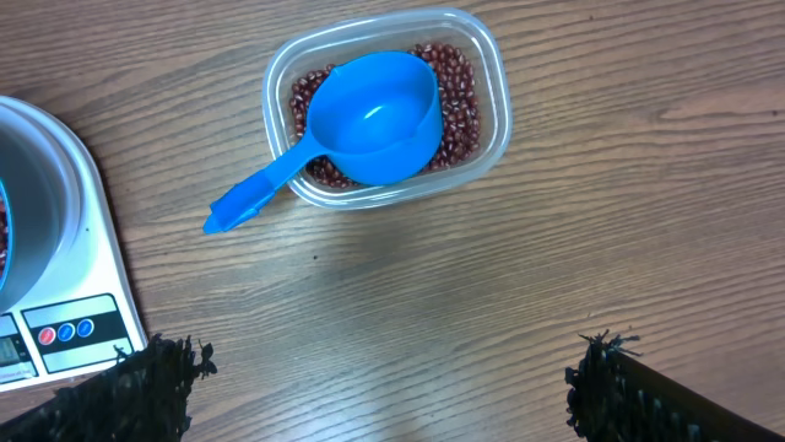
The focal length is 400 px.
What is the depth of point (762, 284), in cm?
37.7
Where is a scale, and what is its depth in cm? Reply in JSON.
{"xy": [71, 323], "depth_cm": 30.4}
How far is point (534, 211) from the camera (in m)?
0.350
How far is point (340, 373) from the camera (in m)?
0.346
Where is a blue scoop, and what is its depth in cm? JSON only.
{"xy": [374, 109], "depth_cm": 30.0}
